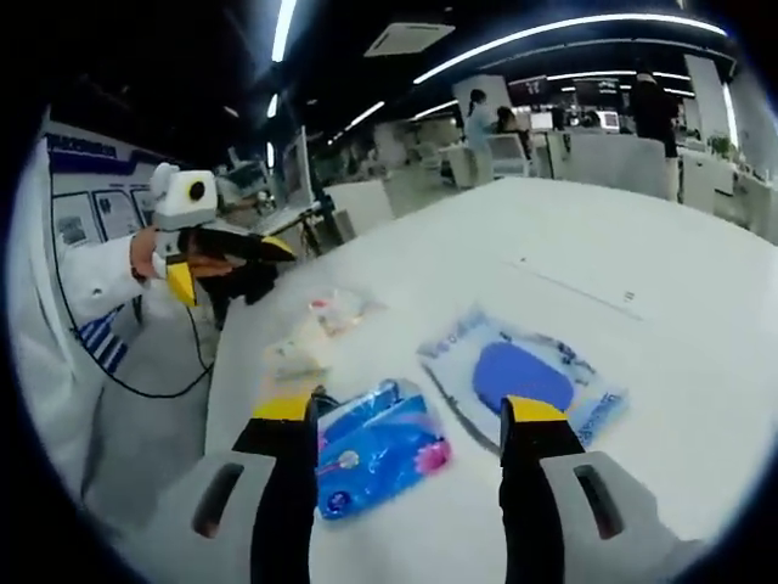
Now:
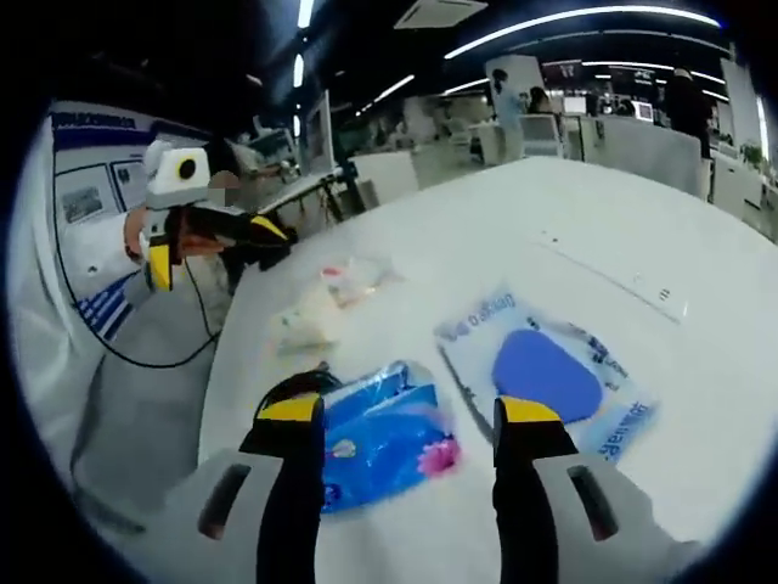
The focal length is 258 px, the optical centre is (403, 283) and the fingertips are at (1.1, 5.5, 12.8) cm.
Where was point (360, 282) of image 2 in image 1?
[346, 312]
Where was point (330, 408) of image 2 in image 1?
[330, 425]
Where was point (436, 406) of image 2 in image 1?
[426, 413]
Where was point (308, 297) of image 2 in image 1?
[300, 328]
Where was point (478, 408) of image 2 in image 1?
[463, 413]
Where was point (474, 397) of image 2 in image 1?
[458, 403]
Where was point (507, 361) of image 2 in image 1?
[485, 371]
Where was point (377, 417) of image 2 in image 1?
[374, 428]
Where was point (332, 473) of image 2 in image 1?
[339, 481]
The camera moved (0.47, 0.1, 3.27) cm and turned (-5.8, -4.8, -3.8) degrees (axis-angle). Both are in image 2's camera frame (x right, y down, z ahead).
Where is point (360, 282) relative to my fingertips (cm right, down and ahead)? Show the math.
Match in image 1: (346, 312)
Lens distortion: small
With the camera's turn undone = (346, 312) rotated by (5.8, 4.8, 3.8) degrees = (368, 282)
Shift in x = 368 - 360 = 8 px, too small to triangulate
Depth by eye ~ 35.4 cm
Right of the camera = (x - centre x) * depth / focal length = (360 - 403) * 35.4 / 258 = -5.9 cm
Down from the camera = (y - centre y) * depth / focal length = (282 - 283) * 35.4 / 258 = -0.1 cm
Offset = (right, down, depth) - fingertips = (-5.9, -0.1, 35.4) - (1.1, 5.5, 12.8) = (-7.0, -5.6, 22.6) cm
Between the fingers? no
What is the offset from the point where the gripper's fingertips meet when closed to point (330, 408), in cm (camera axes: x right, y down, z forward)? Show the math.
Match in image 1: (330, 425)
Lens distortion: too large to triangulate
Depth by eye ~ 19.9 cm
Right of the camera ~ -6.4 cm
Down from the camera ~ 10.9 cm
Offset = (right, down, depth) - fingertips = (-6.4, 10.9, 19.9) - (1.1, 5.5, 12.8) = (-7.5, 5.4, 7.1) cm
Between the fingers? no
